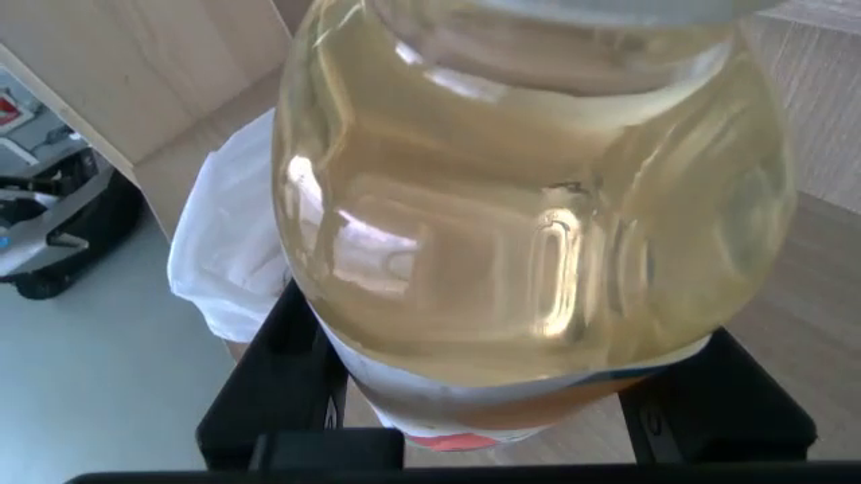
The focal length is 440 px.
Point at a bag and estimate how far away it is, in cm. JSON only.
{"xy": [229, 269], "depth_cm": 42.5}
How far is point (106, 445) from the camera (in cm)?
123.3
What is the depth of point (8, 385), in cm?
142.7
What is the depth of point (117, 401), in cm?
131.4
